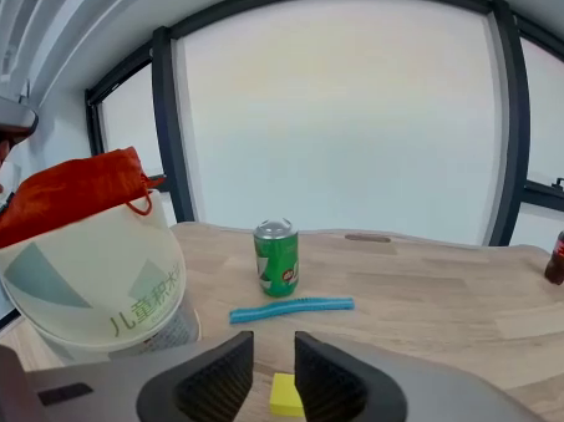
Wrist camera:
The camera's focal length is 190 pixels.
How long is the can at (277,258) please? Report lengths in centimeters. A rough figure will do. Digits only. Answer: 12
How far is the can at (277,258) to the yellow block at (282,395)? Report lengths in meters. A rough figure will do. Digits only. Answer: 0.16
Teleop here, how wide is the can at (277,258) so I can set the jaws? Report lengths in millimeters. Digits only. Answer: 61
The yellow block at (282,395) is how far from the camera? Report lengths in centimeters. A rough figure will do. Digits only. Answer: 13
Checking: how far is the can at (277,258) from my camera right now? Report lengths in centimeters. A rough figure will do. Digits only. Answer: 26
